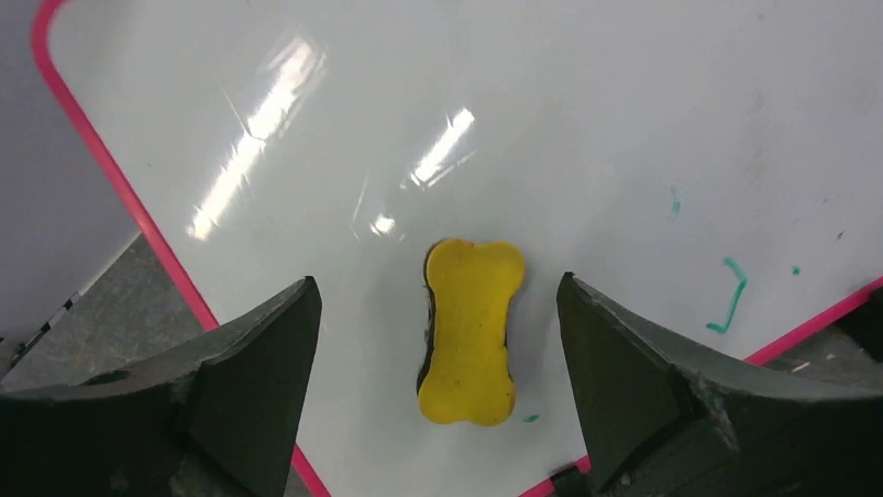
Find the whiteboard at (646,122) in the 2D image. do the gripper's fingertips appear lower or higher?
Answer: lower
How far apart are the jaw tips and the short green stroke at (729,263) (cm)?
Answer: 13.7 centimetres
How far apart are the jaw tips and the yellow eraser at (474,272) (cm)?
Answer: 3.7 centimetres
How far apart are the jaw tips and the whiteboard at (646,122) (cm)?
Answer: 11.8 centimetres
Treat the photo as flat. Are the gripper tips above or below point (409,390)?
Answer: above
